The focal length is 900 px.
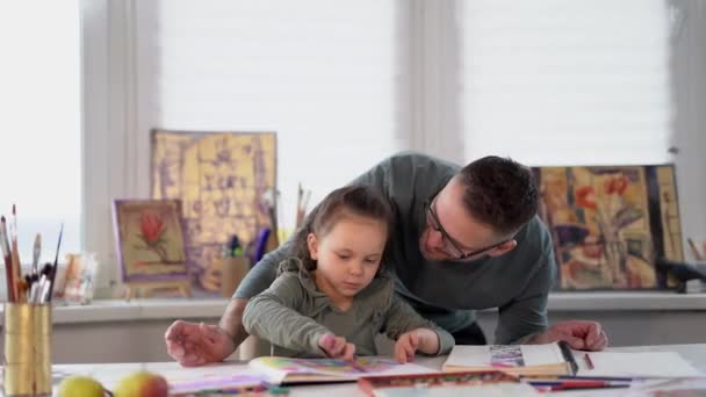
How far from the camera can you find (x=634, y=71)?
2801 mm

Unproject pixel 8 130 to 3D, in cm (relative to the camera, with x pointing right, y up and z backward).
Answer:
(-100, 20, -261)

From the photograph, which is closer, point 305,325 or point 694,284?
point 305,325

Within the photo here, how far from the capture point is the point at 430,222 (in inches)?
71.8

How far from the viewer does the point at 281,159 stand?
271cm

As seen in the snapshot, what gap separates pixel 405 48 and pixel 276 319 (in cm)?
145

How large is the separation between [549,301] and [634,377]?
114 centimetres

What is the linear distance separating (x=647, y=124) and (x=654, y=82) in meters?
0.13

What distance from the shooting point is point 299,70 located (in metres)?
2.73

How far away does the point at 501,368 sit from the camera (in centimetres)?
141

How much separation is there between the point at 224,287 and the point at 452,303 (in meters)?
0.76

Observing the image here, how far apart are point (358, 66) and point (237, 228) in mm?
617

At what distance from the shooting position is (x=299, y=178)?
2721mm

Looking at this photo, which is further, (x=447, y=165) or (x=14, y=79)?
(x=14, y=79)

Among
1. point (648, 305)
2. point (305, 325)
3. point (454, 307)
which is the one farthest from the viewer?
point (648, 305)

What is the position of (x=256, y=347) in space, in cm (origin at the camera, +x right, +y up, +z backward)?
(-20, -30, -183)

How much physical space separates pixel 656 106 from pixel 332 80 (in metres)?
1.01

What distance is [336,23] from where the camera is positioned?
2752 millimetres

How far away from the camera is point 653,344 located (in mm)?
2576

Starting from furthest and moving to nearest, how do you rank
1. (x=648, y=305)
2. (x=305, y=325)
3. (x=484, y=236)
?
(x=648, y=305) > (x=484, y=236) > (x=305, y=325)

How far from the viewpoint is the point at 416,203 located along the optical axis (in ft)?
6.52

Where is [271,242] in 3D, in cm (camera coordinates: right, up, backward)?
(-24, -13, -261)

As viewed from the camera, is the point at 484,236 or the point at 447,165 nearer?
the point at 484,236
